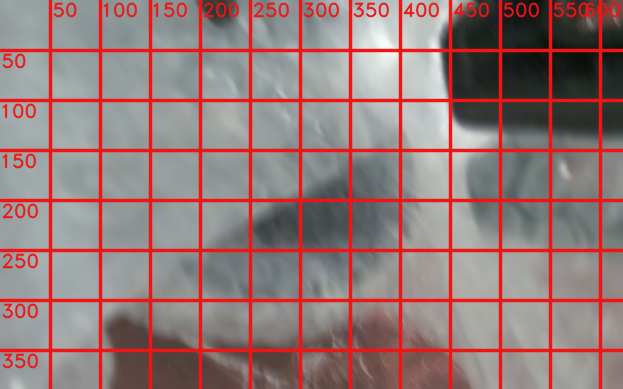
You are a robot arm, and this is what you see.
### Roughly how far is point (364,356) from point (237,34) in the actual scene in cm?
Approximately 13.3 centimetres.

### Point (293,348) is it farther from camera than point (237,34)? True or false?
True.

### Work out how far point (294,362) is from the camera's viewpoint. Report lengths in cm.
Approximately 19.3 centimetres.

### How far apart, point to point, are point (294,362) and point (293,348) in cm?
Approximately 0.6 centimetres.

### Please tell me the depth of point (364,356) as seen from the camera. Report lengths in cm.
Approximately 20.3 centimetres.

